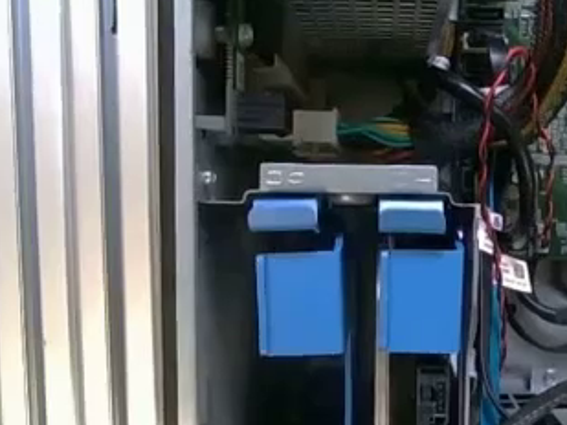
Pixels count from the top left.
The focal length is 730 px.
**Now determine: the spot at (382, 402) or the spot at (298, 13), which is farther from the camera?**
The spot at (298, 13).

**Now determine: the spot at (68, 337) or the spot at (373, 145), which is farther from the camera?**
The spot at (68, 337).

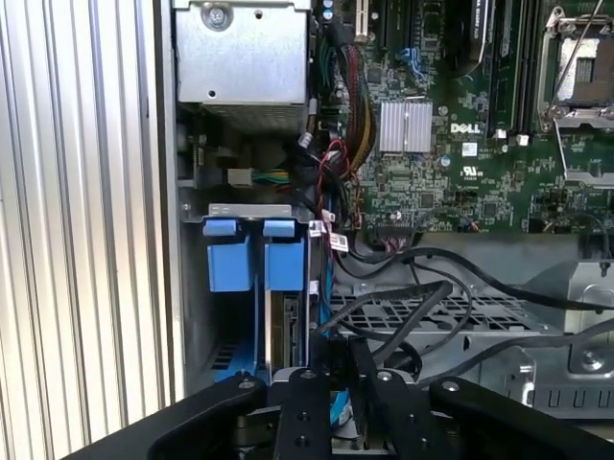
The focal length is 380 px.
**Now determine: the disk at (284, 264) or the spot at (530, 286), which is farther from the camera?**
The spot at (530, 286).

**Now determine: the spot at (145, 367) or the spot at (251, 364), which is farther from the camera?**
The spot at (145, 367).

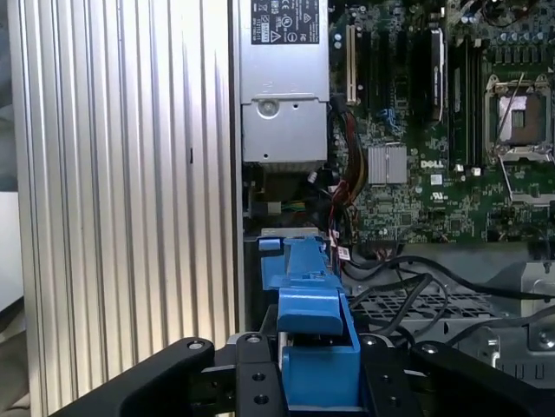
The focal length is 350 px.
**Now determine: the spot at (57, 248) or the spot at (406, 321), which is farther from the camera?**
The spot at (57, 248).

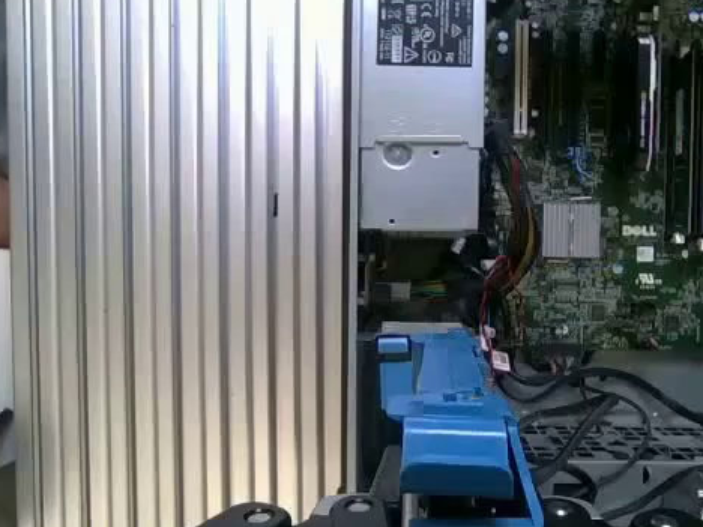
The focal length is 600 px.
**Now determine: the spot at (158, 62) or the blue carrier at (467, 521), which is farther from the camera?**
The spot at (158, 62).

